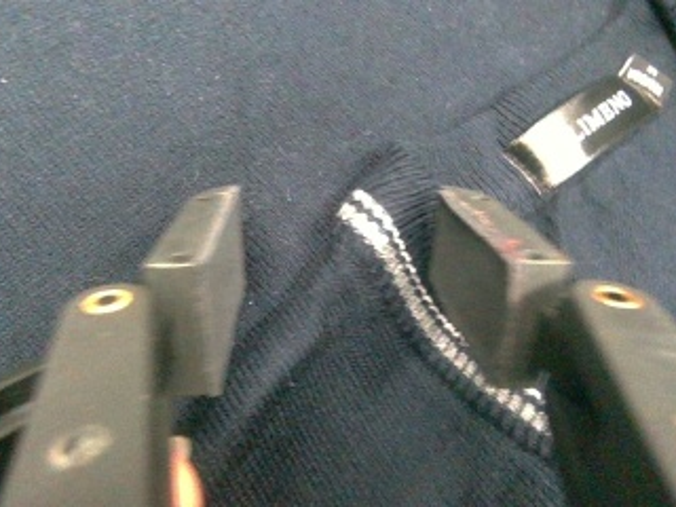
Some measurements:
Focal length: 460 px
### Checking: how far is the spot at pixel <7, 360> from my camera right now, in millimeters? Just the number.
80

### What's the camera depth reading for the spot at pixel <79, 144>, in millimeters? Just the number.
92

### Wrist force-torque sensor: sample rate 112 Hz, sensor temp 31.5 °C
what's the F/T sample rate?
112 Hz

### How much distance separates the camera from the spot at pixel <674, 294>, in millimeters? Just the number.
121

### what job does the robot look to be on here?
Handling a garment, probably grasping its edge

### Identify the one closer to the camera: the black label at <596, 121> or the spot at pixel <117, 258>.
spot at pixel <117, 258>

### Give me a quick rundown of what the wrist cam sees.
Two dark grey gripper jaws are over a dark navy knit garment. A ribbed edge with a whitish stitched strip runs between and under the jaws, and a shiny dark label with pale lettering is at the upper right.

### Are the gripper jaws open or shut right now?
Open

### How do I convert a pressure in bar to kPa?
Multiply the value in bar by 100 to get kPa.

